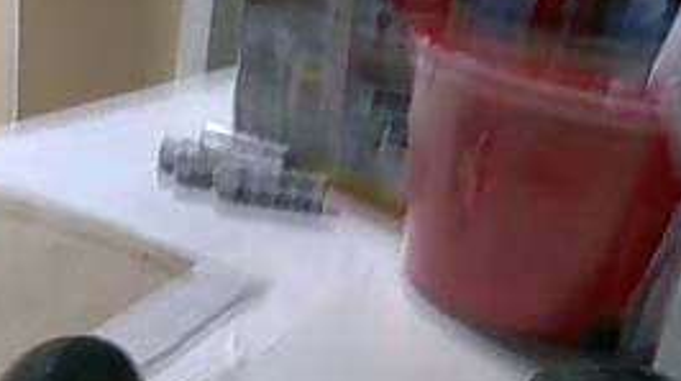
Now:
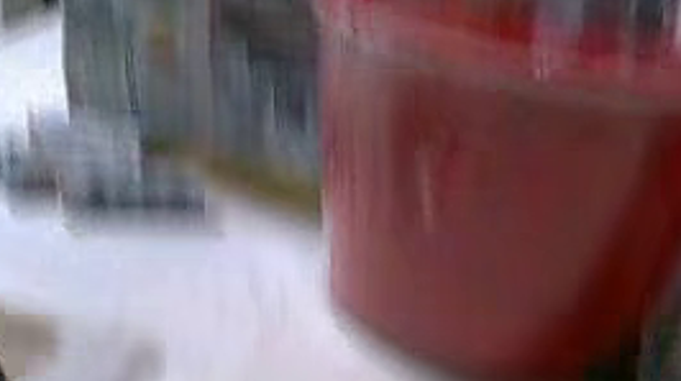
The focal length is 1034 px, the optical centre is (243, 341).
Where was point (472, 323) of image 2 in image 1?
[499, 291]
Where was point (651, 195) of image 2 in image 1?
[631, 198]
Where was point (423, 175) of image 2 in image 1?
[471, 175]
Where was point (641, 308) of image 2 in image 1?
[626, 289]
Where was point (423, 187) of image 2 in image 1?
[470, 184]
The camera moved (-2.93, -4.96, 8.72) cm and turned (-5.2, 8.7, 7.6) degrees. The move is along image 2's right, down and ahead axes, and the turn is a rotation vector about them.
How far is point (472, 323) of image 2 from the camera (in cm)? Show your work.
In image 1: (499, 291)
Lens distortion: small
Corrected for the turn = (499, 291) rotated by (5.2, -8.7, -7.6) degrees = (324, 176)
Parallax in x = 324 - 472 = -148 px
Pixels from centre = 324 - 243 = 81 px
Depth = (focal length · move right - pixels from centre · move ahead) / parallax = (1034 · (-2.93) - 81 · 8.72) / (-148) = (-3029.62 - 706.32) / (-148) = -3735.94 / (-148) = 25.2 cm
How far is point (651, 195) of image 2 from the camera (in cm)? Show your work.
In image 1: (631, 198)
Lens distortion: small
Corrected for the turn = (631, 198) rotated by (5.2, -8.7, -7.6) degrees = (439, 70)
Parallax in x = 439 - 651 = -212 px
Pixels from centre = 439 - 243 = 196 px
Depth = (focal length · move right - pixels from centre · move ahead) / parallax = (1034 · (-2.93) - 196 · 8.72) / (-212) = (-3029.62 - 1709.12) / (-212) = -4738.74 / (-212) = 22.4 cm
